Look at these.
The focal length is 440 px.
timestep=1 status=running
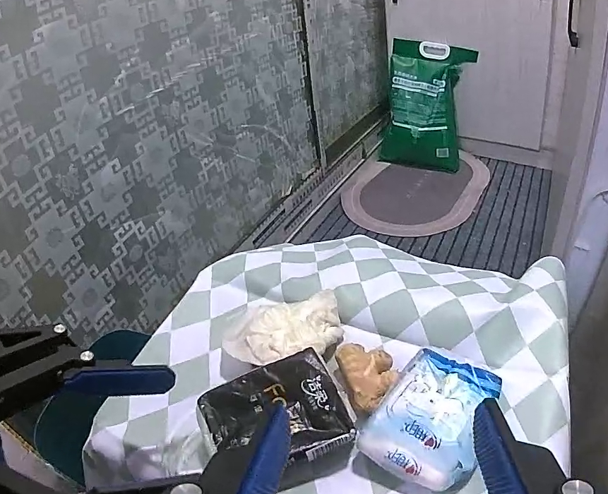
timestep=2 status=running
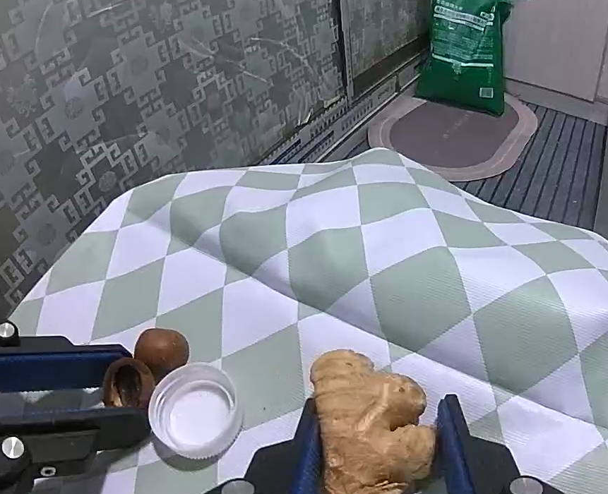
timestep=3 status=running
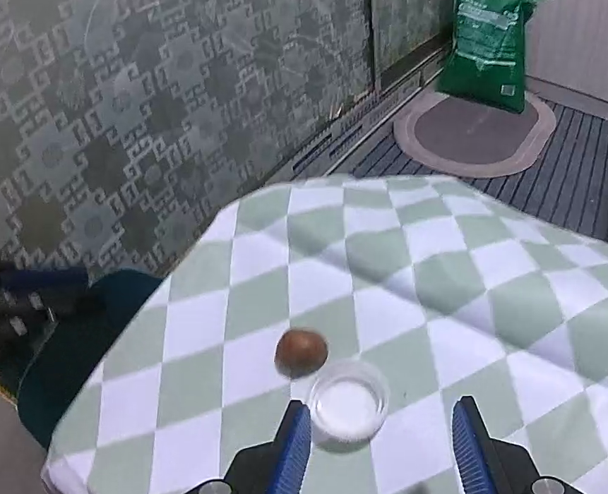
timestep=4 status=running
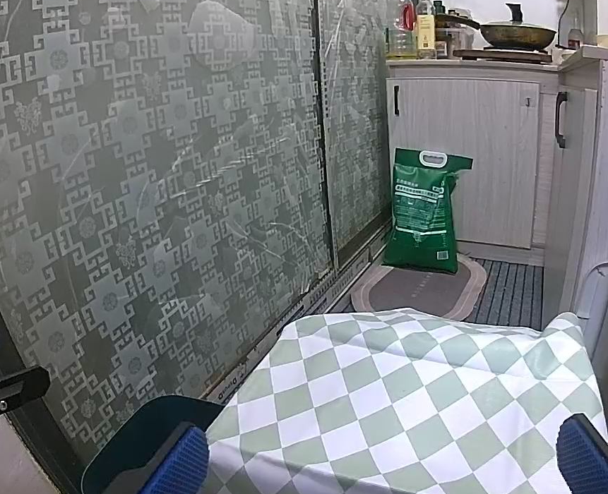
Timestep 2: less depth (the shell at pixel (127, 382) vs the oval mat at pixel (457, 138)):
the shell
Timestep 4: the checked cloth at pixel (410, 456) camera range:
257 millimetres
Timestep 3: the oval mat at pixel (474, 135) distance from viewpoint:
1056 millimetres
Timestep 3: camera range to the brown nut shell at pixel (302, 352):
172 millimetres
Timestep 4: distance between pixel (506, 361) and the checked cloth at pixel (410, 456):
123 millimetres
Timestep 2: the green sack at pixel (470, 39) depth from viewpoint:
1047 millimetres
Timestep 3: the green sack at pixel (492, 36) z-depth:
1043 millimetres
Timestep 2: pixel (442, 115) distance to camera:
1132 millimetres
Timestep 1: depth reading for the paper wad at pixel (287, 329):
275 millimetres
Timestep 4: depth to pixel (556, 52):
1189 millimetres
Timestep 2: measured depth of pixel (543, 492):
64 millimetres
